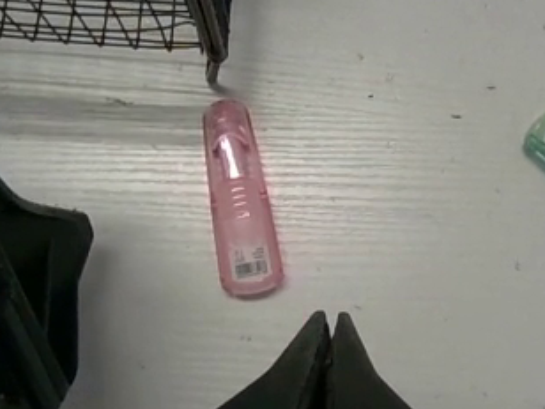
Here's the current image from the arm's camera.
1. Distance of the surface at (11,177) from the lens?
Close to 31.8 cm.
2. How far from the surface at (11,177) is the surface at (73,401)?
They're about 10.0 cm apart.
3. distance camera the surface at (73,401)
30.2 cm from the camera.
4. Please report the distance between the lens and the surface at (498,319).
30.0 cm or so.
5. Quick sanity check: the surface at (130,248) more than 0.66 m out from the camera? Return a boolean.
false
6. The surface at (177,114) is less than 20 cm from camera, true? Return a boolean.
false
